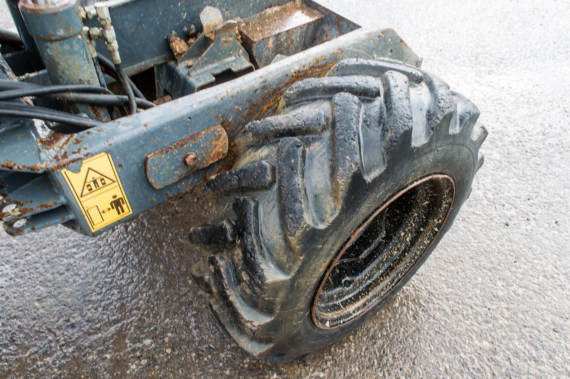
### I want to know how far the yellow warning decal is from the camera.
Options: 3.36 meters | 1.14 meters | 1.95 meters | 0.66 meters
1.14 meters

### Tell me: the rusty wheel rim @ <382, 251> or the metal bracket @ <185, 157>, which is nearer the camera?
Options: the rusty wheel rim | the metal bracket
the metal bracket

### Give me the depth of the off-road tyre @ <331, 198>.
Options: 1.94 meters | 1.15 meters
1.15 meters

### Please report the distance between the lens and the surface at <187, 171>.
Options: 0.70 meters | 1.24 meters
1.24 meters

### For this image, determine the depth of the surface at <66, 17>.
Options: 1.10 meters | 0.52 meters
1.10 meters

